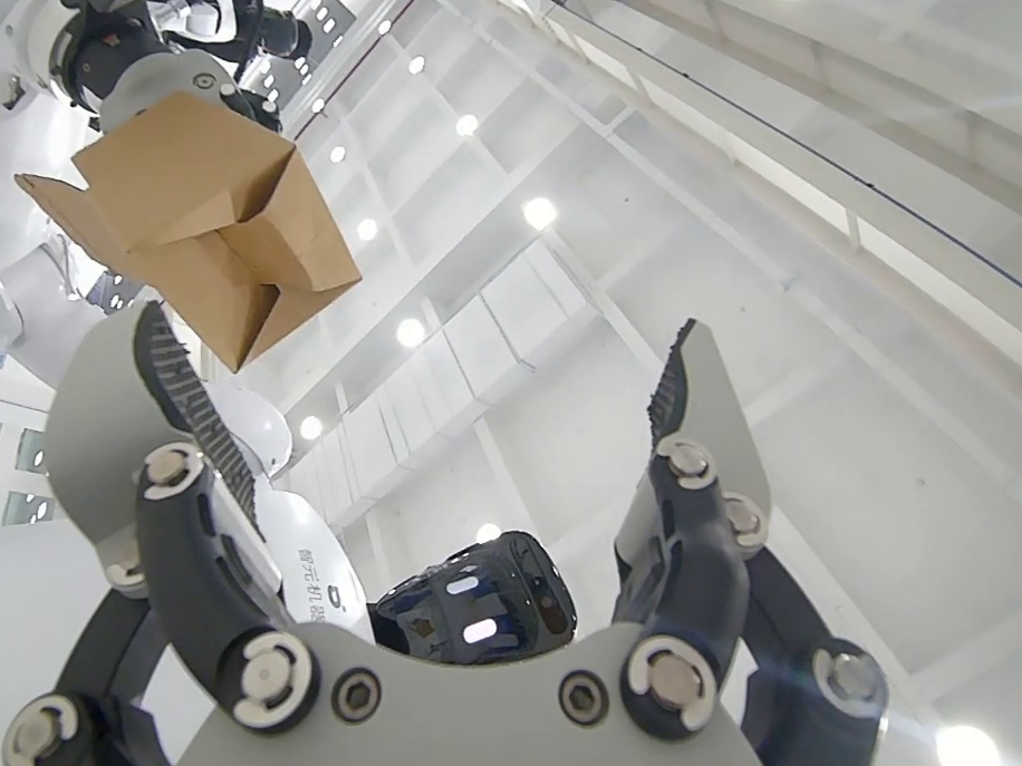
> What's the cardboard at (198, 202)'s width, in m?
Approximately 0.086 metres.
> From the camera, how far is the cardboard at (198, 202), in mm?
Approximately 212 millimetres.
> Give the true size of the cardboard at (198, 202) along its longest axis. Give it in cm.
Approximately 13.6 centimetres.
